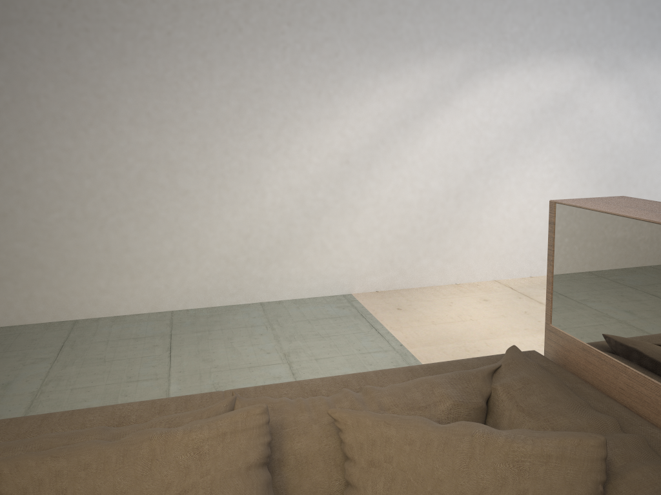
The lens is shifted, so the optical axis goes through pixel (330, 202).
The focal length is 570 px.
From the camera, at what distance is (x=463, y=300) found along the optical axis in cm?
388

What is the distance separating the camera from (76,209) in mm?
3555

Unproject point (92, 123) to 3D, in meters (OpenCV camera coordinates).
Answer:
(-1.46, -0.49, 3.51)

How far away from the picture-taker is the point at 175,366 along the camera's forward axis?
9.52 feet

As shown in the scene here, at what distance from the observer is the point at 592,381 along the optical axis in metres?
1.32

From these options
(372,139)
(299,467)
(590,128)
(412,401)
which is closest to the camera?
(299,467)

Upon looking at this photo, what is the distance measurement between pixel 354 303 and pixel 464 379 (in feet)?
8.71

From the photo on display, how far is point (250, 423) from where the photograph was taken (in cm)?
99

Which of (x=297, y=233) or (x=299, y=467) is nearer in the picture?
(x=299, y=467)

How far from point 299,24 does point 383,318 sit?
6.50 ft

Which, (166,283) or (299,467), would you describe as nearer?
(299,467)

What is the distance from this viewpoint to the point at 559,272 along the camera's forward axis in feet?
4.68

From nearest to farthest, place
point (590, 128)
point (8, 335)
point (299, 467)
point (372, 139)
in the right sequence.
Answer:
point (299, 467), point (8, 335), point (372, 139), point (590, 128)

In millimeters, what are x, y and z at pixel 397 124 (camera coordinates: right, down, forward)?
(469, -548, 4010)

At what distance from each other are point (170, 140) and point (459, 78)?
206 centimetres

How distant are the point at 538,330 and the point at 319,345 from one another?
4.18ft

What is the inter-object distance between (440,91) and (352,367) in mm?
2124

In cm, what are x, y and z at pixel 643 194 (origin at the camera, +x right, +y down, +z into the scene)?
(253, -7, 461)

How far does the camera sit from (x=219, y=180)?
3.75m

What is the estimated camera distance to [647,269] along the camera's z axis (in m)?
1.15

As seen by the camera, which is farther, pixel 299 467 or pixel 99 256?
pixel 99 256

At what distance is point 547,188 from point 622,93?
0.96m

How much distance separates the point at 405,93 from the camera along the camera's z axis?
13.1 feet
